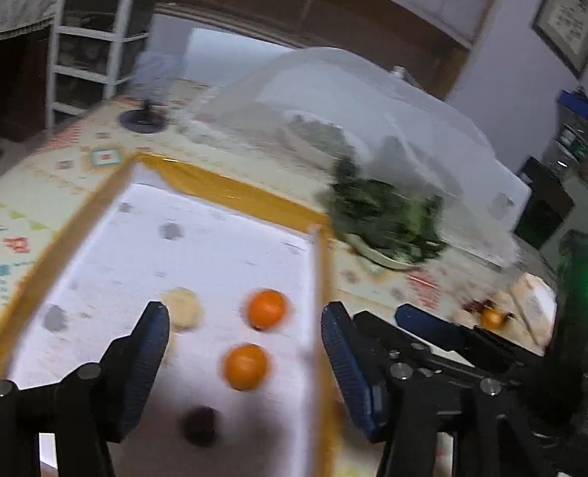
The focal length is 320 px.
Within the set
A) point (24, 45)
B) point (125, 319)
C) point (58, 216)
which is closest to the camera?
point (125, 319)

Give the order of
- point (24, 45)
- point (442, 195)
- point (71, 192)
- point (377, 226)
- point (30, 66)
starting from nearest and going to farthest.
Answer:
point (71, 192) → point (377, 226) → point (442, 195) → point (24, 45) → point (30, 66)

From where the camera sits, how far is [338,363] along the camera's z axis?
9.7cm

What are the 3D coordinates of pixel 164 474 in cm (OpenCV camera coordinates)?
(-7.6, 15.4, 15.1)

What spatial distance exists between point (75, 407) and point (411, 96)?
632 mm

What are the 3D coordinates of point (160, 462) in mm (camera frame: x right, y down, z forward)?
(-79, 148, 156)

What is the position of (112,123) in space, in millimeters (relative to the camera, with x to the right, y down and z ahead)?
(-267, -173, 400)

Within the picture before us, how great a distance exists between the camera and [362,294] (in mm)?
361

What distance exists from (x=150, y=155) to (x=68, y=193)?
10.2 centimetres

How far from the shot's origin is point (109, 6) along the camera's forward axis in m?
0.877

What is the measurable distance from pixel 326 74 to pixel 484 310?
1.550ft

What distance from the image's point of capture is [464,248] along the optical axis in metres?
0.549

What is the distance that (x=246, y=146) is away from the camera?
0.476m

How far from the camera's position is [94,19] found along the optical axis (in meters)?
0.904

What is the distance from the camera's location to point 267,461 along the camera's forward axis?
18.7cm

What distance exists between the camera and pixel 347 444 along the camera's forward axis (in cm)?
22.3

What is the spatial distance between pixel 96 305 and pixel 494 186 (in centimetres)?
67.4

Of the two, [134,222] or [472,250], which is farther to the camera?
[472,250]

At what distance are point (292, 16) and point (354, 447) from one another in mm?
1590

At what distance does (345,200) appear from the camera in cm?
42.9

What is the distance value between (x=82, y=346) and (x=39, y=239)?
0.399 ft

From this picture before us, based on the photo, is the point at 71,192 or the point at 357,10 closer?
the point at 71,192

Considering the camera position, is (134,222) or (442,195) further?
(442,195)
